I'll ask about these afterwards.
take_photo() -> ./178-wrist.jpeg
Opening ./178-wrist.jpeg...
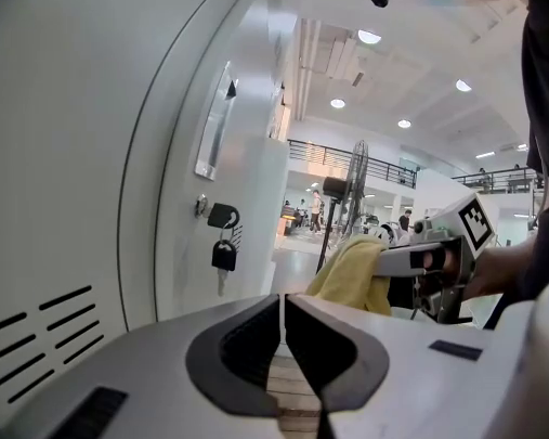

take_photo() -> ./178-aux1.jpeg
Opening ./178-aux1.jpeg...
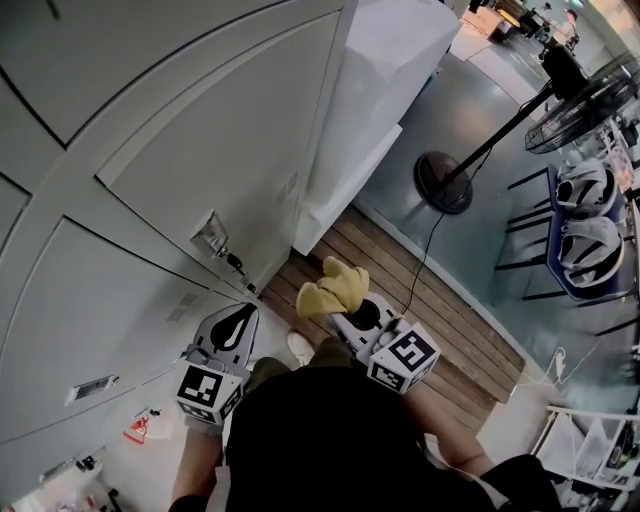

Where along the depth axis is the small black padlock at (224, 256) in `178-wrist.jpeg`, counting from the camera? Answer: I'd say 13.3 cm.
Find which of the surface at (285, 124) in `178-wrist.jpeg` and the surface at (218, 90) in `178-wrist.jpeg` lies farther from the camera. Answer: The surface at (285, 124) in `178-wrist.jpeg` sits farther back.
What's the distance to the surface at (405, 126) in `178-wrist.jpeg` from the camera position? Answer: I'd estimate 406.1 cm.
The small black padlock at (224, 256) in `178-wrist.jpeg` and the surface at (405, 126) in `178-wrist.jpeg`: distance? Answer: About 663.3 cm apart.
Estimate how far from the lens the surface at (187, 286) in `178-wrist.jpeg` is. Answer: Around 13.6 cm.
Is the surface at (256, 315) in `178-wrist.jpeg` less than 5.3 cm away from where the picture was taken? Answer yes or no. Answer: No
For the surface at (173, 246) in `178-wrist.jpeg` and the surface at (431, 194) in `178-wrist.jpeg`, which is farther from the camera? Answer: The surface at (431, 194) in `178-wrist.jpeg` is the more distant one.
